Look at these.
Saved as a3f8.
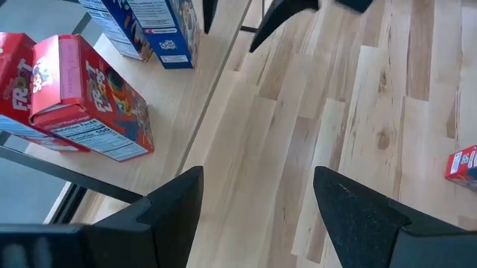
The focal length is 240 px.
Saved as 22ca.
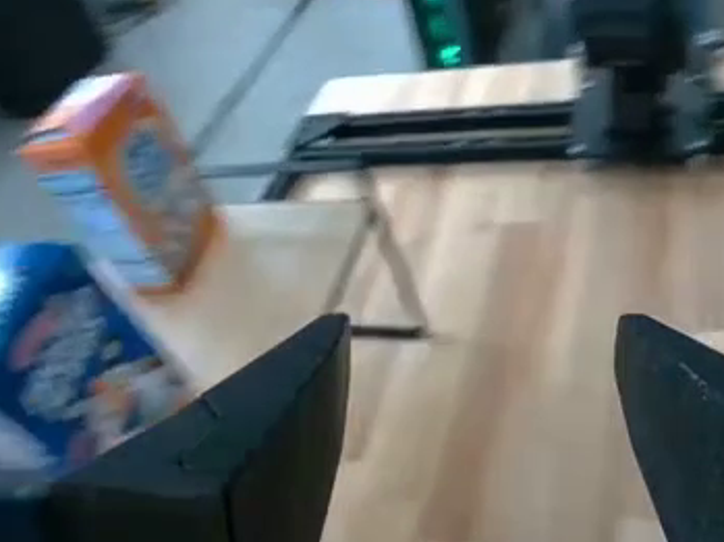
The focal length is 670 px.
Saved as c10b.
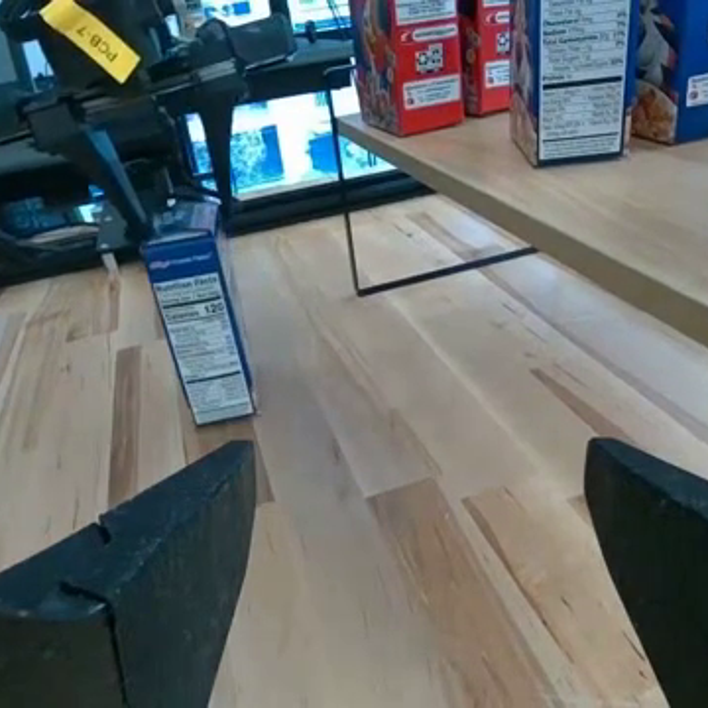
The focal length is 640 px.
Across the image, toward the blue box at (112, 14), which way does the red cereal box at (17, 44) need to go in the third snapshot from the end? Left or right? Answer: Right.
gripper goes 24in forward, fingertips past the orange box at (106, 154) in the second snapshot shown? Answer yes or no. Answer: Yes.
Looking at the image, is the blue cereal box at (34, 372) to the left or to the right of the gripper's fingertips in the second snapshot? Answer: Left.
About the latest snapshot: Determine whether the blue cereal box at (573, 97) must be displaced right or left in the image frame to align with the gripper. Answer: Left.
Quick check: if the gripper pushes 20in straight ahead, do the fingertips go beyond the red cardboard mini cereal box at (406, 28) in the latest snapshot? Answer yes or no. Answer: Yes.
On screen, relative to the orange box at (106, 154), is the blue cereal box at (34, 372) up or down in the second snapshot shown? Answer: Down.
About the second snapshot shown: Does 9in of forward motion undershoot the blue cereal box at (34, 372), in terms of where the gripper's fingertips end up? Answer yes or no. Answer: No.
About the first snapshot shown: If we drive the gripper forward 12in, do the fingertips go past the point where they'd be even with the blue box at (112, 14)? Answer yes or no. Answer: Yes.
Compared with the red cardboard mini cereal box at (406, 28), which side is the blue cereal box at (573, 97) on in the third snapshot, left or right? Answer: Right.
